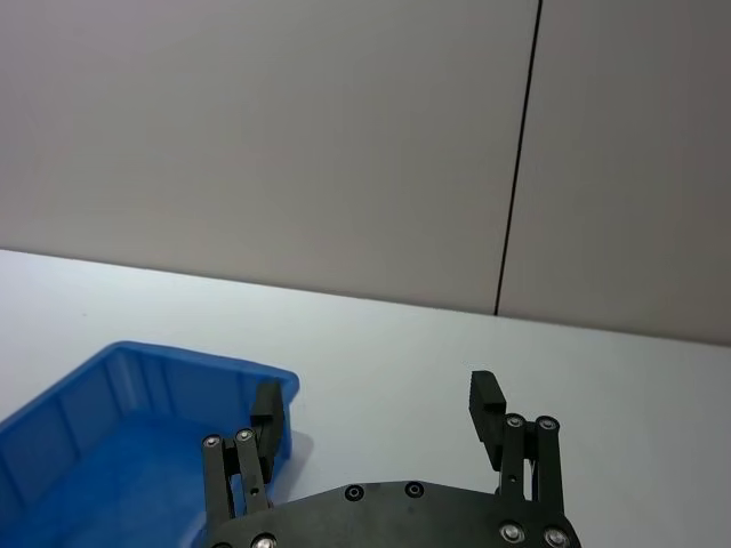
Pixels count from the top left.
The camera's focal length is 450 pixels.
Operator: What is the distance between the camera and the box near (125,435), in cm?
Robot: 38.5 cm
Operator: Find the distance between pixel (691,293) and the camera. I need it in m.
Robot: 0.498 m
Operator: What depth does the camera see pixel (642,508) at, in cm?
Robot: 33.4 cm
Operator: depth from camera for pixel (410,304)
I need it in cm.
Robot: 60.3 cm
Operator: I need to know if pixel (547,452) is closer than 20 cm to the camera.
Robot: yep
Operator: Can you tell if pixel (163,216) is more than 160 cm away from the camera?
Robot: nope
